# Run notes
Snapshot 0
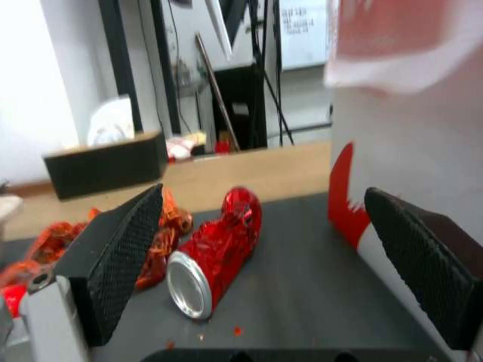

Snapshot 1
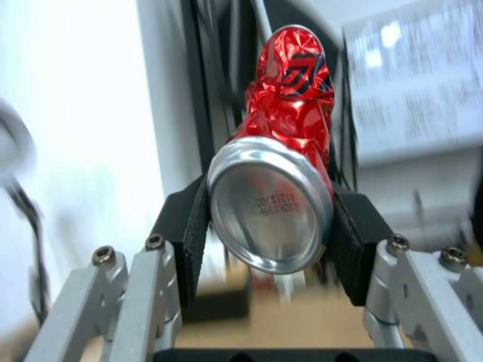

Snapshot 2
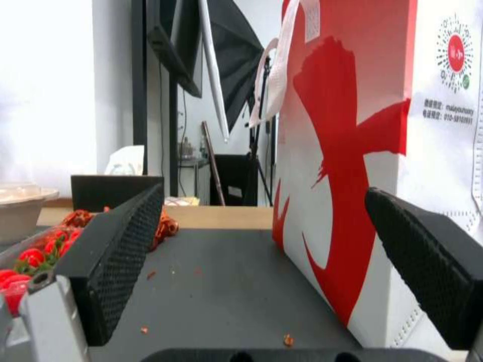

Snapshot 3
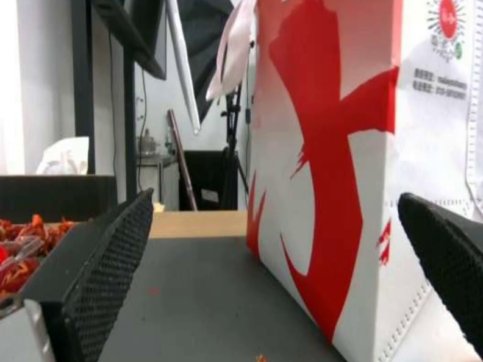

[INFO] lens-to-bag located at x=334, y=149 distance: 21 centimetres.
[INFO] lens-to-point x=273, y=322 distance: 28 centimetres.
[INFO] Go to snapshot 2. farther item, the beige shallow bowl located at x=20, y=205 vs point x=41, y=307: The beige shallow bowl located at x=20, y=205.
